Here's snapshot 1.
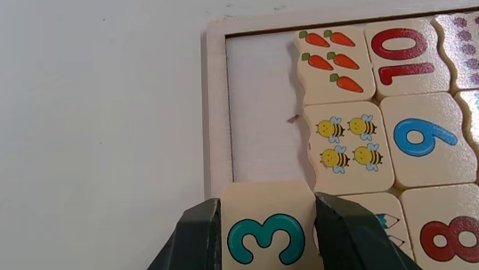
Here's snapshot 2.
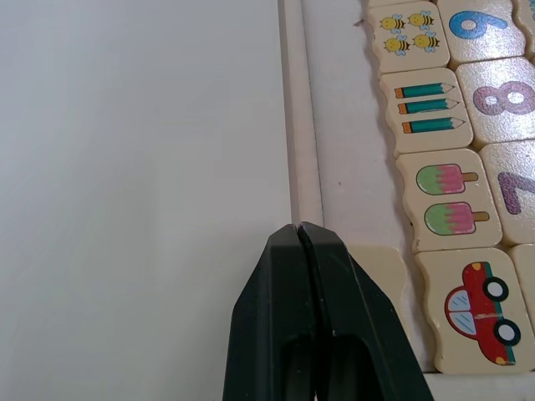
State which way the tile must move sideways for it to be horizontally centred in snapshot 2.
left
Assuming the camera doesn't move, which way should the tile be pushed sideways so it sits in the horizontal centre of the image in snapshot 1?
left
